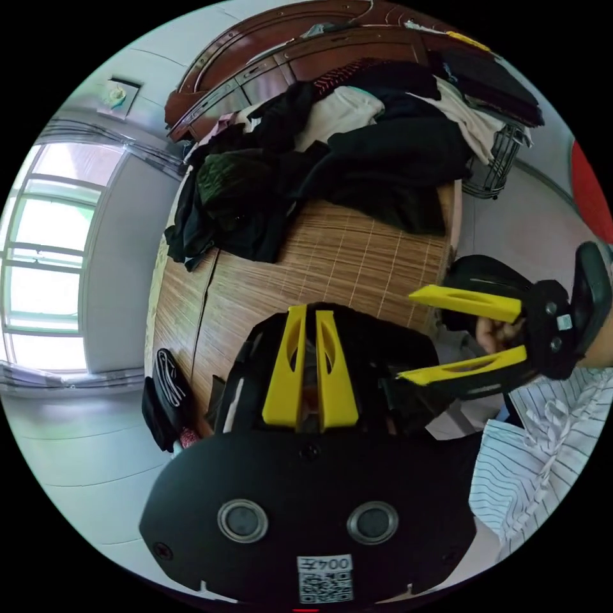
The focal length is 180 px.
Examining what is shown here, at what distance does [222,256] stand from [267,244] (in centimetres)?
26.3

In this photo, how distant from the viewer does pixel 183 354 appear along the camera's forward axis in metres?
0.81

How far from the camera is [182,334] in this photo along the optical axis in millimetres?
818

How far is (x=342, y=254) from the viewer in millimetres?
444

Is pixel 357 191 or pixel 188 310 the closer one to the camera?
pixel 357 191

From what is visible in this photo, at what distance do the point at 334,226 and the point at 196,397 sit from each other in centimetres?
97.0

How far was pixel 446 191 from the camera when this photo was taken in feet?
1.02

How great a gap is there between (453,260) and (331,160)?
1.263 feet

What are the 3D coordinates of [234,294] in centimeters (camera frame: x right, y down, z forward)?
(-28.2, -6.6, 62.7)

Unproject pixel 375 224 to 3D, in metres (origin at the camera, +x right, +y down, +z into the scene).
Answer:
(0.164, -0.222, 0.404)

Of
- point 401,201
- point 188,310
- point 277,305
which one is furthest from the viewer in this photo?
point 188,310

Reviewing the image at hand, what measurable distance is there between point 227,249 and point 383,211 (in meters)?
0.58

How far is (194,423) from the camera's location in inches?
29.66

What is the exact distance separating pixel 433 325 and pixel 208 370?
83.7 cm

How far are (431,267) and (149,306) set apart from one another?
183.4cm

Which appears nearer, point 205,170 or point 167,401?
point 205,170

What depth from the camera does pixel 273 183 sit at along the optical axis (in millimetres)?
433

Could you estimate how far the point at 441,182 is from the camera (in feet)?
0.97

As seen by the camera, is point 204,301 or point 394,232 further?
point 204,301

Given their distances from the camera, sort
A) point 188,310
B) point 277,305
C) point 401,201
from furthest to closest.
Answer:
point 188,310, point 277,305, point 401,201

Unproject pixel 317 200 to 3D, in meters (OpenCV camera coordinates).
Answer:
(0.023, -0.342, 0.485)

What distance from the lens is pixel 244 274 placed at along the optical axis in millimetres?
606

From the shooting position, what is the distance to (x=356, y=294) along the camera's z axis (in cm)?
42.3
